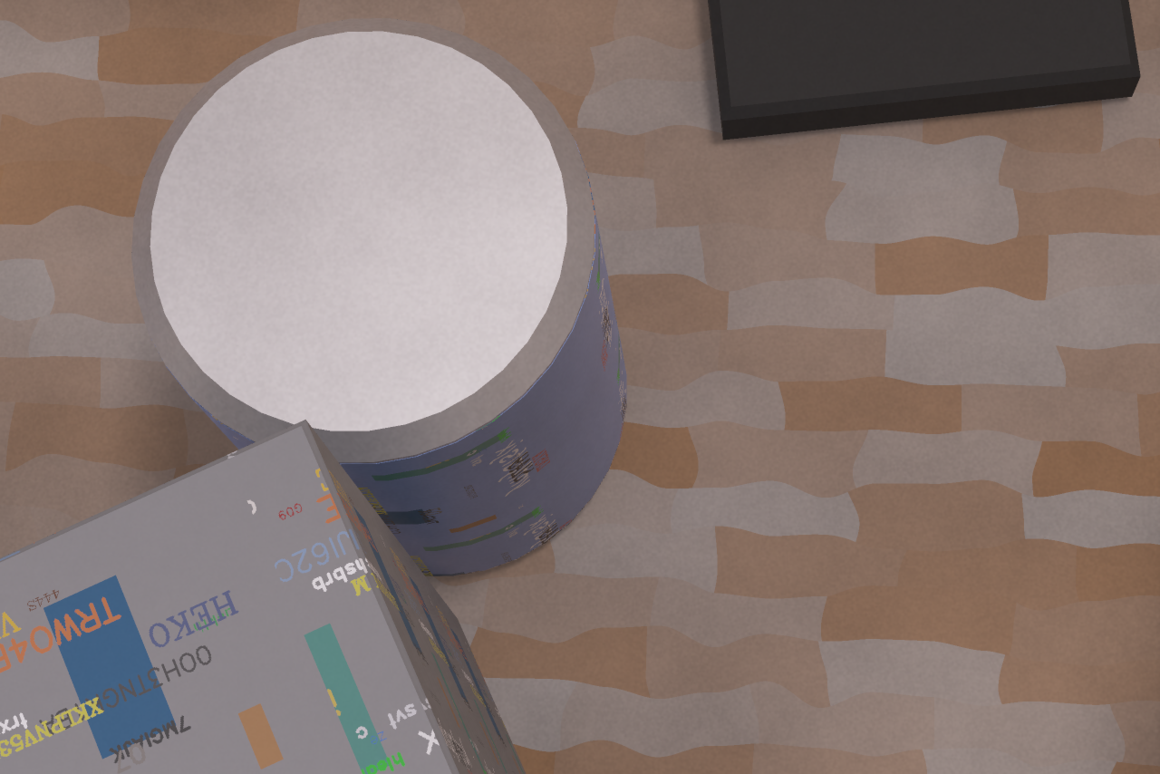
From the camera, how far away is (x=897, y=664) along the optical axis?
0.459m

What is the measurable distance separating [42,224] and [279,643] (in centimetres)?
21.9

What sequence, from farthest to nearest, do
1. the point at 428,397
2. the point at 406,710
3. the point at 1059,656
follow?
1. the point at 1059,656
2. the point at 428,397
3. the point at 406,710

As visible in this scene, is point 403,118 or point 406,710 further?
point 403,118

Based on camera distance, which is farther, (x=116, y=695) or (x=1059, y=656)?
(x=1059, y=656)

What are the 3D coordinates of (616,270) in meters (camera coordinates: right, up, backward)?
(0.007, 0.024, -0.483)

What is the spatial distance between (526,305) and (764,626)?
0.121m

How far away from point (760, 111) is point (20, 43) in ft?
0.521

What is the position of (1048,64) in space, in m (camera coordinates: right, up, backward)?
(0.093, 0.064, -0.472)

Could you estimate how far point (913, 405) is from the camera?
0.472m

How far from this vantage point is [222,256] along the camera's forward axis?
1.222 feet

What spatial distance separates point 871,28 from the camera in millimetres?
476

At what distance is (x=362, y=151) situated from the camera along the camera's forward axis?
37.5cm

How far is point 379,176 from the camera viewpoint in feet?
1.227

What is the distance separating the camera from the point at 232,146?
377mm

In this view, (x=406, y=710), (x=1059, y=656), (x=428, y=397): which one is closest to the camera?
(x=406, y=710)

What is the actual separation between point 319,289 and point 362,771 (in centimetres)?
10.0

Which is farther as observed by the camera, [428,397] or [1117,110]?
[1117,110]

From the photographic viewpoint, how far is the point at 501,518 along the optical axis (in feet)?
1.404

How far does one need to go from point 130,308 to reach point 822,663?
158 millimetres

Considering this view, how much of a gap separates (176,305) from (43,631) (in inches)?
3.26

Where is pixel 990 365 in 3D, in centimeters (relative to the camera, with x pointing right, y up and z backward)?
(8.2, 0.4, -47.2)

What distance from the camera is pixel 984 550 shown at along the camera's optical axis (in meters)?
0.463
